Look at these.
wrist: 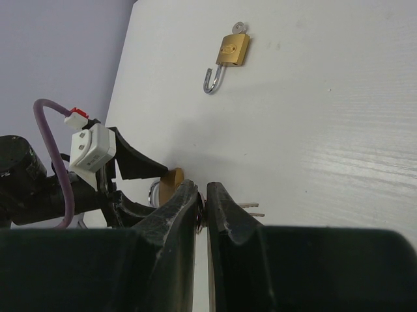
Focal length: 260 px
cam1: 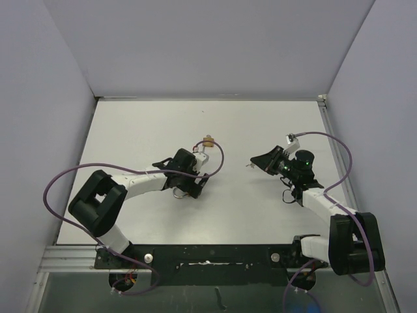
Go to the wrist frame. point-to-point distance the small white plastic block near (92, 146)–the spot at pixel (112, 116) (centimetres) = 52.5
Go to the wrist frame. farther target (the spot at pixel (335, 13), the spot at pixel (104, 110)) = spot at pixel (104, 110)
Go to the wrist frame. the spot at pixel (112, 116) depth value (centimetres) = 75.7
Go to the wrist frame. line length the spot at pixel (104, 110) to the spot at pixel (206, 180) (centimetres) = 60.0
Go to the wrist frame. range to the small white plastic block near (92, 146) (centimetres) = 26.8
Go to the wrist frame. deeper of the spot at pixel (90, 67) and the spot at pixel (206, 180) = spot at pixel (90, 67)
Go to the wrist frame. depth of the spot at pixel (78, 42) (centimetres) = 75.1
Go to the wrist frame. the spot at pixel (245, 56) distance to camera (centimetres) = 34.0
